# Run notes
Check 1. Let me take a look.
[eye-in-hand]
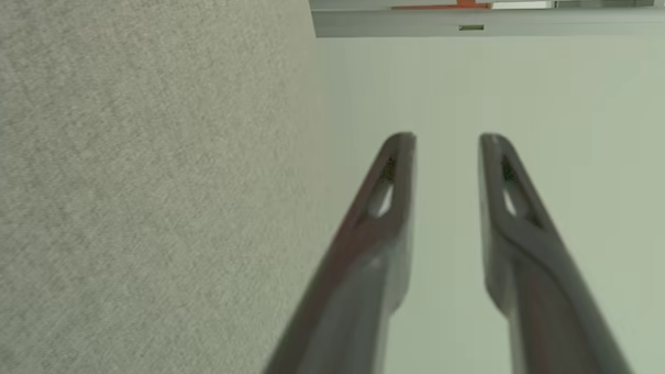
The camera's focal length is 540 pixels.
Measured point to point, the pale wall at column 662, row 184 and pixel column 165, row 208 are 0.796 m apart.
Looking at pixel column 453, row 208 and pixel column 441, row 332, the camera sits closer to pixel column 453, row 208.
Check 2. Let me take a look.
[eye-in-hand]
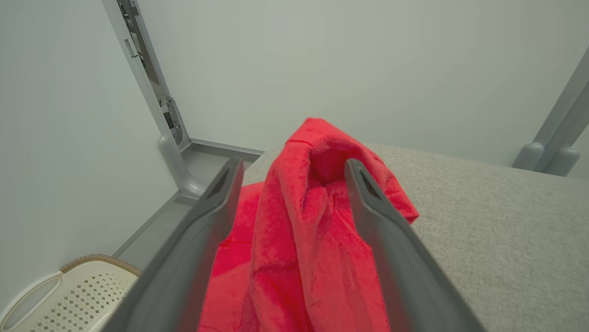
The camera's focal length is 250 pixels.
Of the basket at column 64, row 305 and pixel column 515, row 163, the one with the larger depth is pixel column 515, row 163.
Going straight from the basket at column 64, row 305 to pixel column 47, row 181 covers 0.239 m.
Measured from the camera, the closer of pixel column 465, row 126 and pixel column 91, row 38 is pixel column 91, row 38.
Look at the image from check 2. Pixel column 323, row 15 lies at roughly 0.485 m from the camera.
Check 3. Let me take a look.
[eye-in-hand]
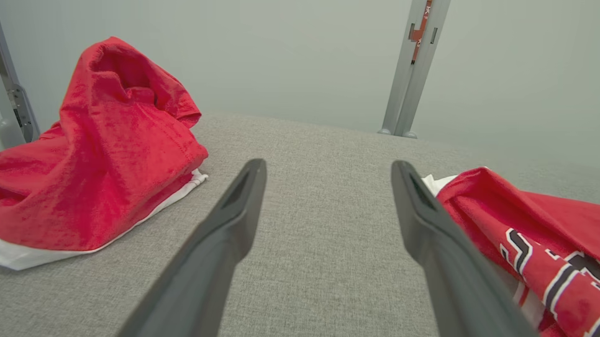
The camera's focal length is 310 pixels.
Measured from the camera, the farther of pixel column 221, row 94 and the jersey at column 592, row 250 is pixel column 221, row 94.
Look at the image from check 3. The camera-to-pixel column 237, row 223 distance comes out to 0.082 m.
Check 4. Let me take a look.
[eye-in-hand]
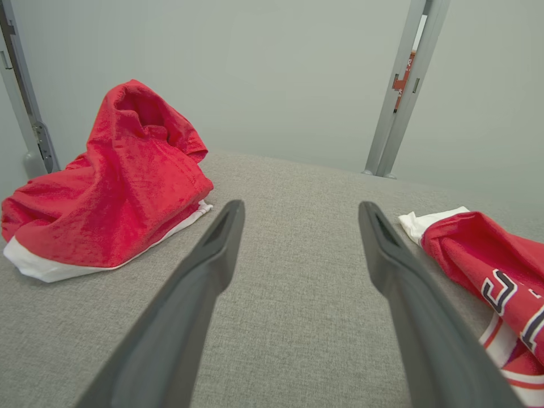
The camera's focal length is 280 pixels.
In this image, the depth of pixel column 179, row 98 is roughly 0.738 m.
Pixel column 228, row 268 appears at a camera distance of 0.087 m.
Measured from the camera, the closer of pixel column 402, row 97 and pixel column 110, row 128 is pixel column 110, row 128.
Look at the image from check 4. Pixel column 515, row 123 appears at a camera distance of 0.623 m.
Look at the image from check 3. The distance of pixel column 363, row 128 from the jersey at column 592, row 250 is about 0.583 m.
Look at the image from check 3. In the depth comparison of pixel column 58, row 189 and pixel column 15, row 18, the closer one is pixel column 58, row 189.
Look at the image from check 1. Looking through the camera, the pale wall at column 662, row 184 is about 0.776 m away.
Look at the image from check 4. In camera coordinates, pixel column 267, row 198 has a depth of 0.350 m.
